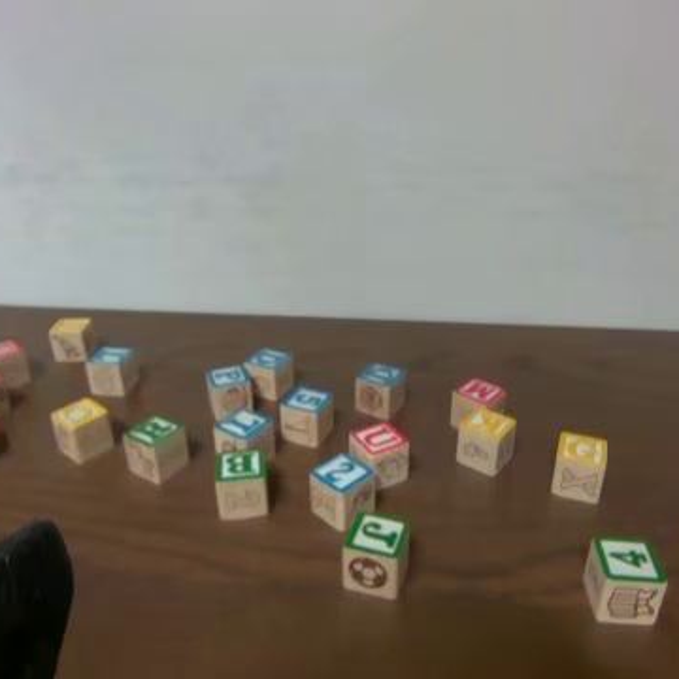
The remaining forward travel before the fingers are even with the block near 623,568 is 160 mm.
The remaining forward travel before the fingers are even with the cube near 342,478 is 230 mm.
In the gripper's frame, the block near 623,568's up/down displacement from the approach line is 163 mm down.
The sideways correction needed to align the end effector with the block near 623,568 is 132 mm to the right.
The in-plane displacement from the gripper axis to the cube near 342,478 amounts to 12 mm to the left and 161 mm down.
